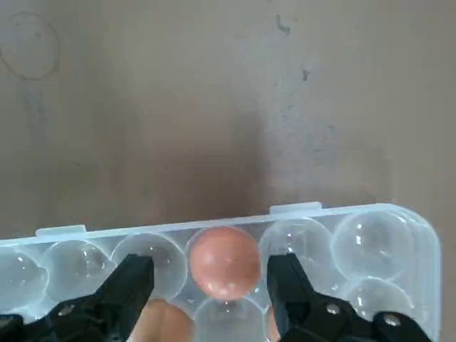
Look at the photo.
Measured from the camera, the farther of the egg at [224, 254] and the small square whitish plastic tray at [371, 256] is the small square whitish plastic tray.
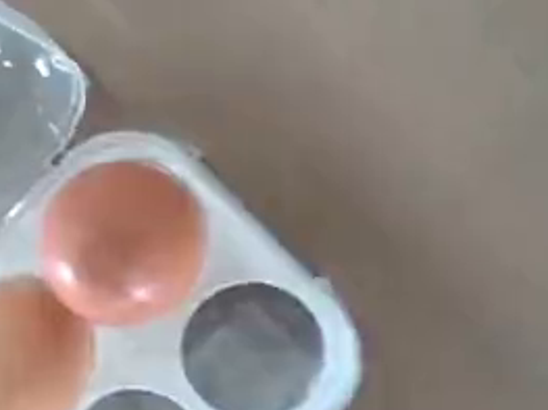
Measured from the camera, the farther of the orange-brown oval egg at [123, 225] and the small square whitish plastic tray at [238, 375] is the small square whitish plastic tray.
